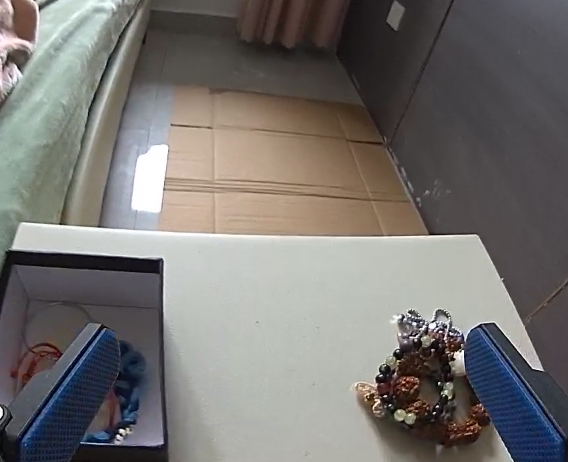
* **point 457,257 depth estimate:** 37.2 centimetres.
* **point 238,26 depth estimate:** 153.1 centimetres.
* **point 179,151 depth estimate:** 106.5 centimetres.
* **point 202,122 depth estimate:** 117.1 centimetres.
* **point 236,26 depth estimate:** 156.9 centimetres.
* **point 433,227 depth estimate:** 103.3 centimetres.
